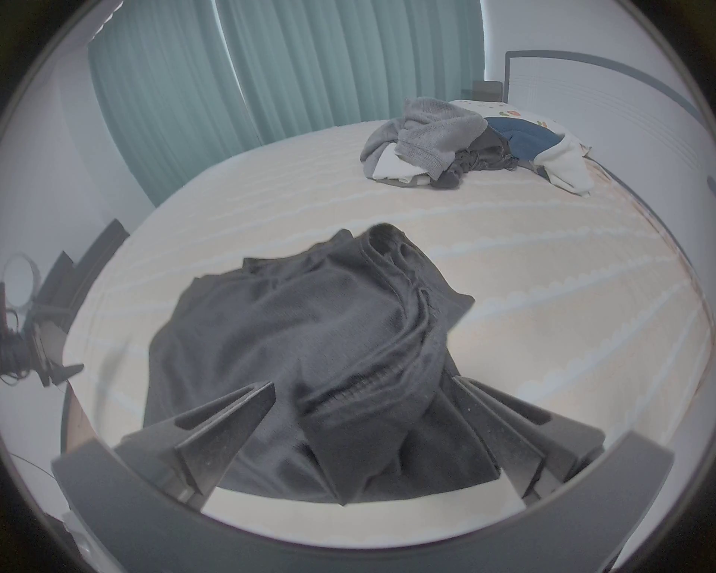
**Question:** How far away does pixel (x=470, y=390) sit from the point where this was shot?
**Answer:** 7.1 centimetres

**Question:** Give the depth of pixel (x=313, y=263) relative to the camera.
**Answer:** 18.9 centimetres

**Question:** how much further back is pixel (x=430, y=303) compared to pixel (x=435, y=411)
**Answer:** 4.5 centimetres

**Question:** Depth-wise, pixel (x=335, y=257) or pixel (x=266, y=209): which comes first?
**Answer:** Pixel (x=335, y=257)

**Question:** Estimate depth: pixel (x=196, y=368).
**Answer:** 13.0 centimetres

